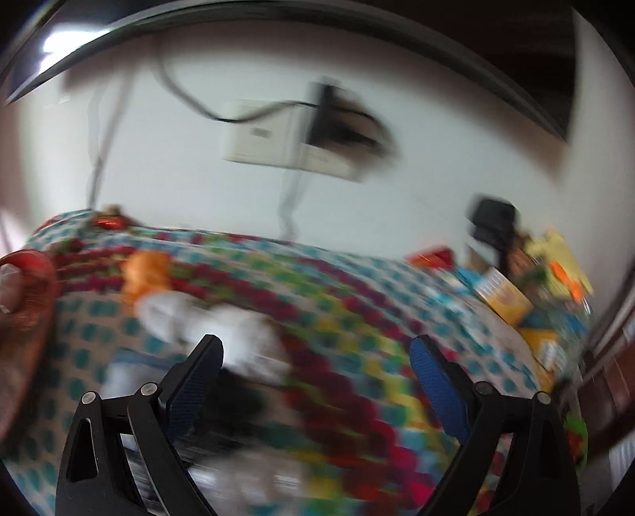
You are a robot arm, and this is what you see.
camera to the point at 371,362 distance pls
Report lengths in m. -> 0.232 m
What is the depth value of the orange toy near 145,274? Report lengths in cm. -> 19.8 cm
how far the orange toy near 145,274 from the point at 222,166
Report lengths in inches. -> 7.3 in
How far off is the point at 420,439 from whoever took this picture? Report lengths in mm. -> 163 mm
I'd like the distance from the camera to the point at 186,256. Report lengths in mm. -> 303 mm
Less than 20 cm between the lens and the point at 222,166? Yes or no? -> no
